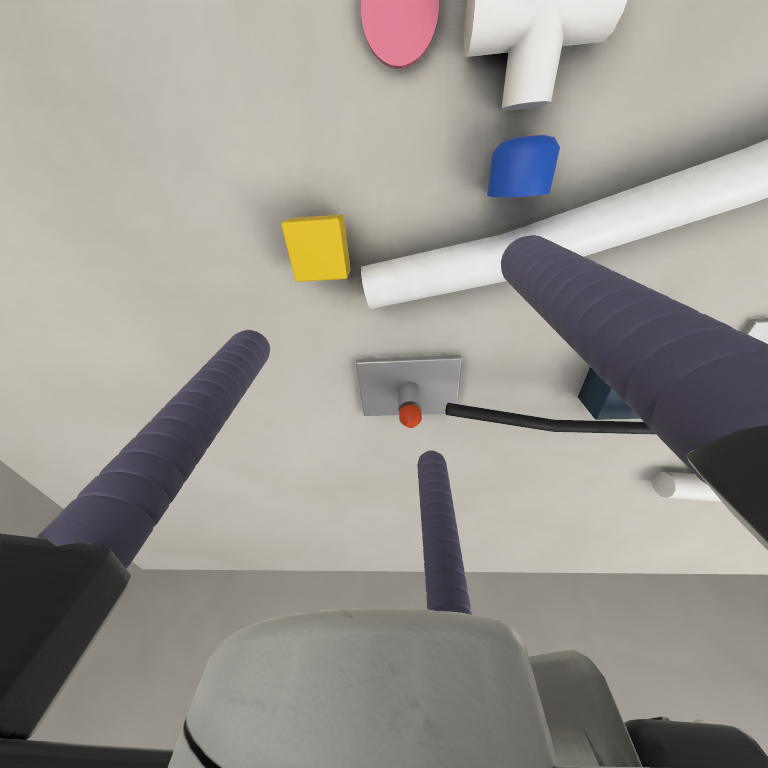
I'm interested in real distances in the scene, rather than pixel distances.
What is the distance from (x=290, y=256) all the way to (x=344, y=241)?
0.164 ft

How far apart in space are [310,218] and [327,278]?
0.050m

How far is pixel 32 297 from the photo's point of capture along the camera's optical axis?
335 mm

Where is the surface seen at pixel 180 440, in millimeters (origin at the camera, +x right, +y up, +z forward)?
(-55, -15, 78)

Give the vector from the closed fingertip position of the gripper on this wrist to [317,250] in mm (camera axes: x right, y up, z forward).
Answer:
(-65, 109, 116)

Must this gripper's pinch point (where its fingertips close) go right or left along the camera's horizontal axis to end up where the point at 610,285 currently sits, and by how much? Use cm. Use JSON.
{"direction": "right", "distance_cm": 3.8}

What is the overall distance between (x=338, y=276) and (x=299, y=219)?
0.183 ft

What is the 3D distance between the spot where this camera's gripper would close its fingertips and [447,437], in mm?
332

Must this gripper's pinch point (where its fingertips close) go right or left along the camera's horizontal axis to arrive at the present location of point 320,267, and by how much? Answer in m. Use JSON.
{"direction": "left", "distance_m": 0.064}

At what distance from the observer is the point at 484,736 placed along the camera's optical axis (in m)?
0.028

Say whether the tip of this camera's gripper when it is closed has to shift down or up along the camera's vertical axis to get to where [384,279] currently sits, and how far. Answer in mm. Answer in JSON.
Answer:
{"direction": "up", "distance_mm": 88}

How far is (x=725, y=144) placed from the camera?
236mm

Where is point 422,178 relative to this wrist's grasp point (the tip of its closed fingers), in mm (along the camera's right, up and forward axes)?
(27, 172, 116)

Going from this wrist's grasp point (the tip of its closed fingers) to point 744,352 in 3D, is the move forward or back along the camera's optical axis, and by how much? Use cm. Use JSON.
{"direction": "back", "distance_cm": 10.4}

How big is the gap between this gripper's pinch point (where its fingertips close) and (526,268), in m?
0.070

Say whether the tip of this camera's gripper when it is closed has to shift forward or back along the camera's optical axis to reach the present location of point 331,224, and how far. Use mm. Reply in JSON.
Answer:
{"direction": "forward", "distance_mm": 104}

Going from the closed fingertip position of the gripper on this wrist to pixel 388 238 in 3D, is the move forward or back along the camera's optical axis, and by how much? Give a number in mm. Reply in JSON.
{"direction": "forward", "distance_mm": 145}

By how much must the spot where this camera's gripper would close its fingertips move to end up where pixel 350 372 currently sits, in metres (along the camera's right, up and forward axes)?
(-0.050, 0.006, 0.241)

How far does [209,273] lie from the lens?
0.312 metres

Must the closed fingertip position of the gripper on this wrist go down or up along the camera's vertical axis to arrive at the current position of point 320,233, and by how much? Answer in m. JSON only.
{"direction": "up", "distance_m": 0.120}
